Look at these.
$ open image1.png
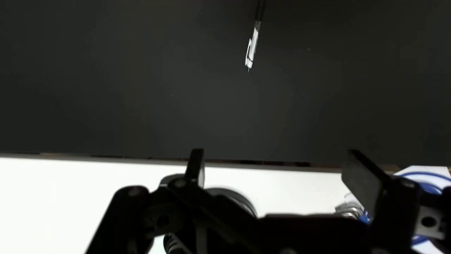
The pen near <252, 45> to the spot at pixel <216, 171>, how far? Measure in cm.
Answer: 27.6 cm
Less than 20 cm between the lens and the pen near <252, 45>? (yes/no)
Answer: No
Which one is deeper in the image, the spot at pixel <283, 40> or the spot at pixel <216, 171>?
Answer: The spot at pixel <216, 171>
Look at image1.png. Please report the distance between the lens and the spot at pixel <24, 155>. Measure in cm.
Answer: 55.1 cm
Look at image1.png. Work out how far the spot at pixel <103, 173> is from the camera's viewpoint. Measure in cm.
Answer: 56.7 cm
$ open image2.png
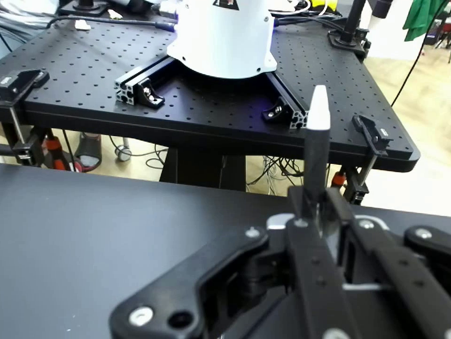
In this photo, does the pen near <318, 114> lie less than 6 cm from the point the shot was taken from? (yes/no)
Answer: No
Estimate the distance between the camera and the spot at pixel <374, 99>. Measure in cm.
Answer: 62.4 cm
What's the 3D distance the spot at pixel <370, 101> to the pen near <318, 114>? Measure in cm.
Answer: 52.0 cm
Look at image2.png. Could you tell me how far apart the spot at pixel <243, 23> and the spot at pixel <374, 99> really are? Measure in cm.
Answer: 29.1 cm
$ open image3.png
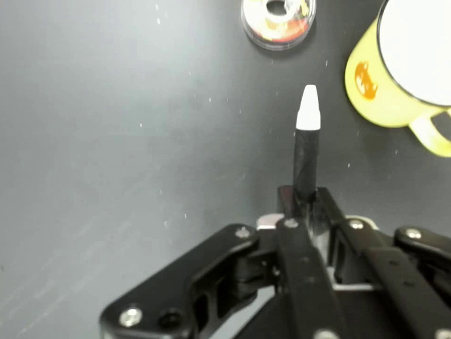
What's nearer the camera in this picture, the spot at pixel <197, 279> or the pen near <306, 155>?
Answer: The spot at pixel <197, 279>
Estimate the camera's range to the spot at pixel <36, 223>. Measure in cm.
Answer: 30.3 cm
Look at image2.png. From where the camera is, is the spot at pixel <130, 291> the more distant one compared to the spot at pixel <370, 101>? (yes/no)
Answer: No
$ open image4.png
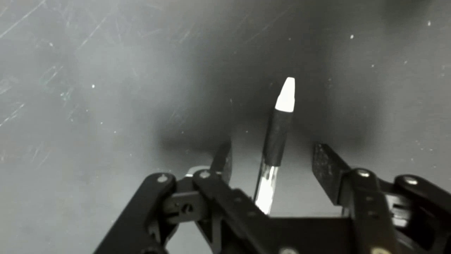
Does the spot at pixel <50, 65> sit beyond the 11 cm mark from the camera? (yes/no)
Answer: Yes
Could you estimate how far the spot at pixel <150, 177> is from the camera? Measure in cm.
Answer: 11.8 cm
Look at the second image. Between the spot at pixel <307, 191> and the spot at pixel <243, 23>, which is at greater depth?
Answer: The spot at pixel <243, 23>
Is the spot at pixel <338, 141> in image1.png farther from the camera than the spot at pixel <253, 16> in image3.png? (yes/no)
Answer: Yes
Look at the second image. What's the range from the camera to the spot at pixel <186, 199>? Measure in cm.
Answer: 46.6 cm
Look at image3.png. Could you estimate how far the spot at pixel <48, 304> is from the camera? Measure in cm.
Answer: 29.7 cm
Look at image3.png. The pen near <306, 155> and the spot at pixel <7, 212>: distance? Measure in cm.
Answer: 26.8 cm
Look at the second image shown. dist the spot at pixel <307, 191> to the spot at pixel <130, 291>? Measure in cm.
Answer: 26.5 cm
